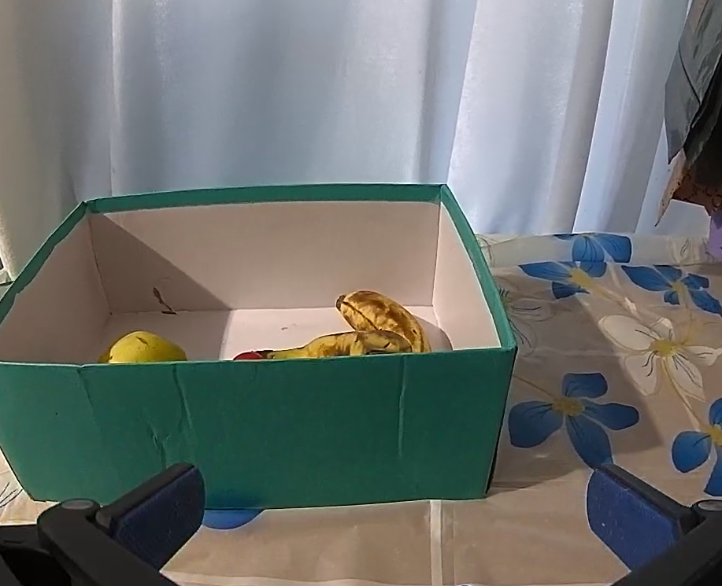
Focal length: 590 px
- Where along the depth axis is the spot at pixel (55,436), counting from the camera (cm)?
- The depth is 27.7 cm.
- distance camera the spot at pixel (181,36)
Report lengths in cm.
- It's roughly 48.0 cm from the lens.
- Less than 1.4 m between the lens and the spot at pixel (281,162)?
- yes
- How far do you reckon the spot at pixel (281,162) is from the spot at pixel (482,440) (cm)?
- roughly 38.2 cm
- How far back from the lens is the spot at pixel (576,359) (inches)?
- 16.9 in or so.
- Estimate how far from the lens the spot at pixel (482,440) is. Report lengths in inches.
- 11.5 in.
